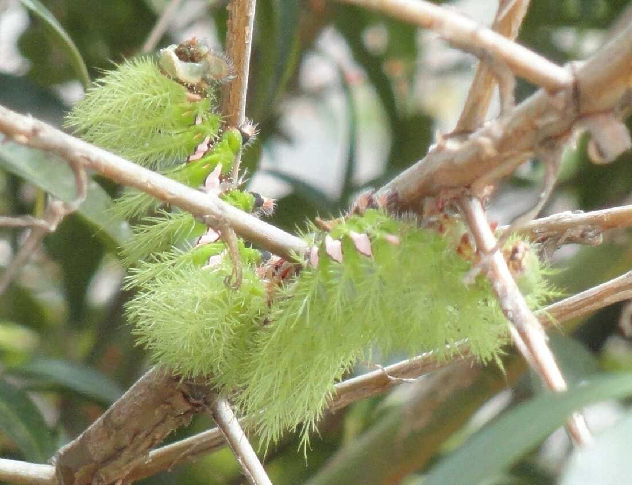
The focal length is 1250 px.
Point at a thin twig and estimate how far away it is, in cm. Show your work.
Location: (519, 314)
Edge pixels: (465, 196), (584, 443)
Apparent size = sqrt((584 - 465)^2 + (443 - 196)^2) = 274 px
Actual size ≈ 3.2 cm
Distance from the camera = focal length * actual size / apparent size = 1250 * 3.2 / 274 = 14.6 cm
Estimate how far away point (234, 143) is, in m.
0.20
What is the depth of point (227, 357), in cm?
18.8
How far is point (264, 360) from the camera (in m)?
0.18
